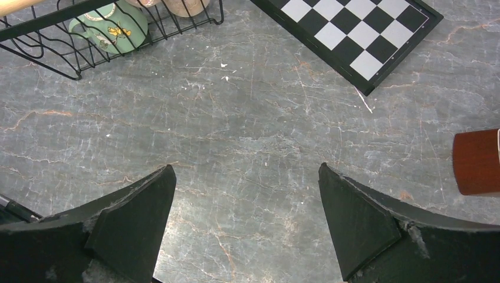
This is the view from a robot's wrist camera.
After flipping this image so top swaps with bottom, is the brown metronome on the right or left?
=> Right
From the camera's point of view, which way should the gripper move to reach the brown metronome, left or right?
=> Right
